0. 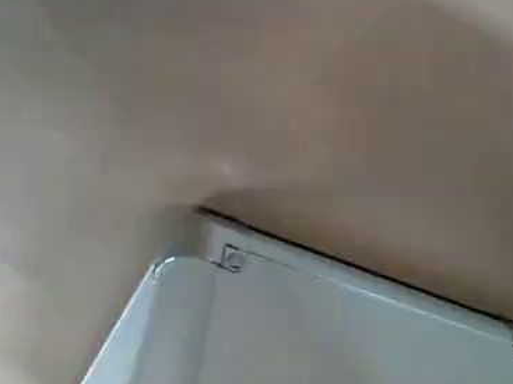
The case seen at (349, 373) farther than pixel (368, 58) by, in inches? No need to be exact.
1 inch
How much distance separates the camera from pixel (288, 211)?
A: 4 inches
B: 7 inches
B: 7 inches
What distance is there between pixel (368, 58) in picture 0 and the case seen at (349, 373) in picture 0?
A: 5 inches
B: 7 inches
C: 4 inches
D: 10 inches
C: 4 inches
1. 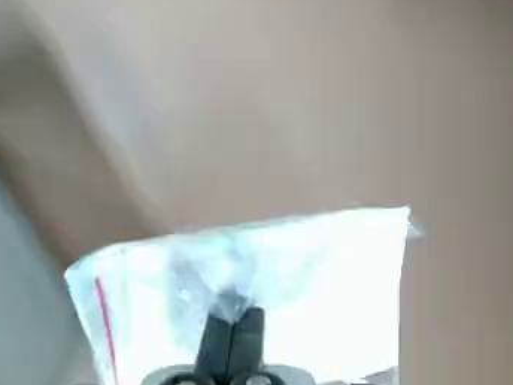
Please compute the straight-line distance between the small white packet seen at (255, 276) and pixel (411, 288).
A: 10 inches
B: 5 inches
A: 10 inches
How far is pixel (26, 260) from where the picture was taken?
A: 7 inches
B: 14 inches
B: 14 inches
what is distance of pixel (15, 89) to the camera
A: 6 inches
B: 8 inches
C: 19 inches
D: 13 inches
D: 13 inches
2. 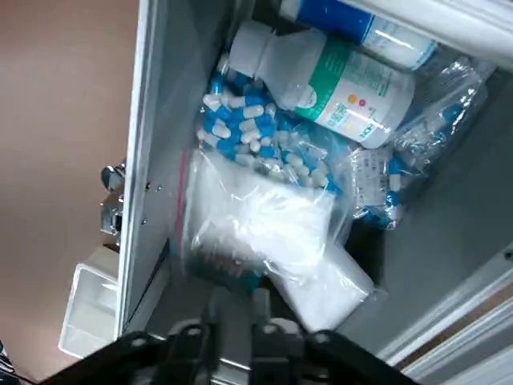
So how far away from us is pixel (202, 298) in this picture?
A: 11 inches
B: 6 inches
A: 11 inches
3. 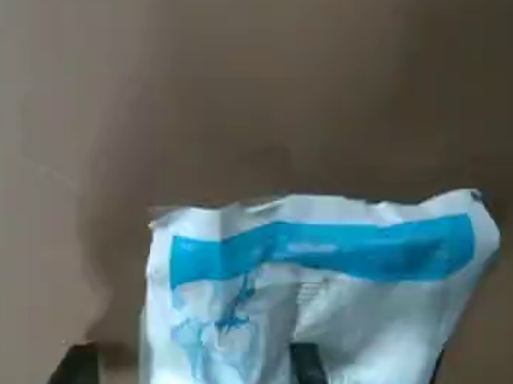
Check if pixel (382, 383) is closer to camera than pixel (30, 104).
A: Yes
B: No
B: No
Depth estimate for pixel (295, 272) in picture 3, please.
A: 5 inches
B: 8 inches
A: 5 inches
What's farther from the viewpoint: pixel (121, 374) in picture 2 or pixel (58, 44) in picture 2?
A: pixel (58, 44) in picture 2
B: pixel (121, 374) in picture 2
A: pixel (58, 44) in picture 2
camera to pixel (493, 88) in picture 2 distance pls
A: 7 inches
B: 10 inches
A: 7 inches
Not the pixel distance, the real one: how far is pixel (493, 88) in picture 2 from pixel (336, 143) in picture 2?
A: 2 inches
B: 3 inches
B: 3 inches
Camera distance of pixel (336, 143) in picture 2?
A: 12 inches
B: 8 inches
B: 8 inches
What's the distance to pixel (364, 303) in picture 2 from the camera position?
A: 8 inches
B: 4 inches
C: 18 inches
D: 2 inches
A: 8 inches
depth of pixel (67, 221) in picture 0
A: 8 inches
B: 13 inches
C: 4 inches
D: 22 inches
A: 8 inches
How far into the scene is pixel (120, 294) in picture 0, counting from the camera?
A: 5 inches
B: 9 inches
B: 9 inches
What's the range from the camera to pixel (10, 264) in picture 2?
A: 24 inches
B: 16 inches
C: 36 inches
B: 16 inches
